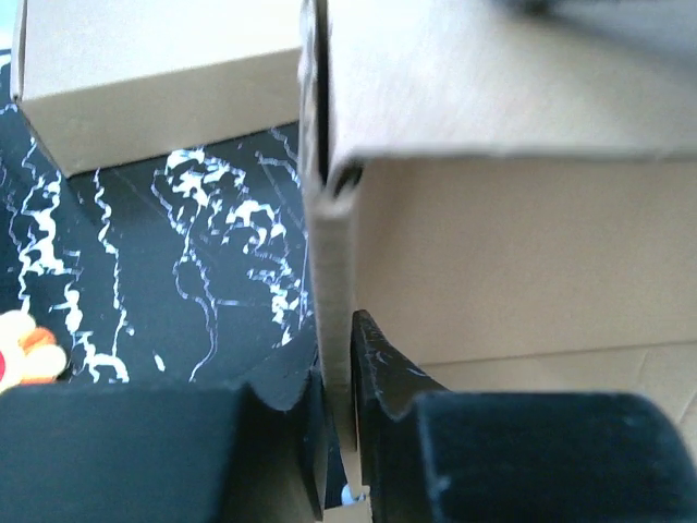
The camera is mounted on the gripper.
**Answer this for the image: the spot at (x=83, y=315) closer to the camera than the spot at (x=56, y=226)?**
Yes.

**What is the direct line distance between the spot at (x=83, y=315) and the spot at (x=231, y=357)? Use inches.**
~3.6 inches

**depth from camera for the spot at (x=205, y=327)
Use inches.**
9.2 inches from the camera.

**Quick one: depth of the spot at (x=231, y=357)? Use inches.**
About 8.8 inches.

**Which one is closer up, the spot at (x=221, y=307) or the spot at (x=20, y=132)?**
The nearer one is the spot at (x=221, y=307).

